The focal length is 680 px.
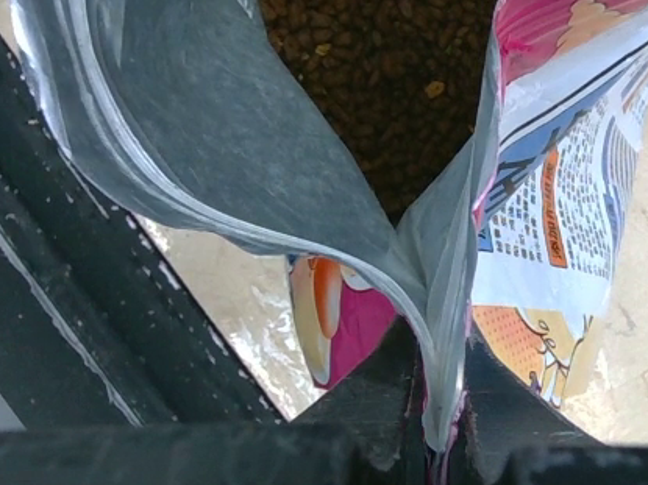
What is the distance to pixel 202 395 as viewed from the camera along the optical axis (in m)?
0.395

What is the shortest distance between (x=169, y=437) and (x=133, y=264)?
0.379 metres

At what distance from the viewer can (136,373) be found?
0.399m

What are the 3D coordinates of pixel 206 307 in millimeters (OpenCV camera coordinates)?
(-64, 37, 400)

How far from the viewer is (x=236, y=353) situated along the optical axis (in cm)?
39.6

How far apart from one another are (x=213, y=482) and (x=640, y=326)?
0.386 m

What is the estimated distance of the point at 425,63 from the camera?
35.0cm

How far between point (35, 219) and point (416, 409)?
36.4cm

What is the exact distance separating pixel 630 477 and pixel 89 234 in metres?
0.401

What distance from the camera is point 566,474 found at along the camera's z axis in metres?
0.032

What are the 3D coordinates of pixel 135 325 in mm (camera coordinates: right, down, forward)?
(-102, 46, 401)

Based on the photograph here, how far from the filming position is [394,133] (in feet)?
1.156

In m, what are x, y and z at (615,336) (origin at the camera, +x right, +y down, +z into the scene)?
(0.168, 0.055, 0.370)

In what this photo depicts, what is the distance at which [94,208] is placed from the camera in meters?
0.407

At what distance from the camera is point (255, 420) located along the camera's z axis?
0.392 meters

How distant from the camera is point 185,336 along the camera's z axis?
398mm
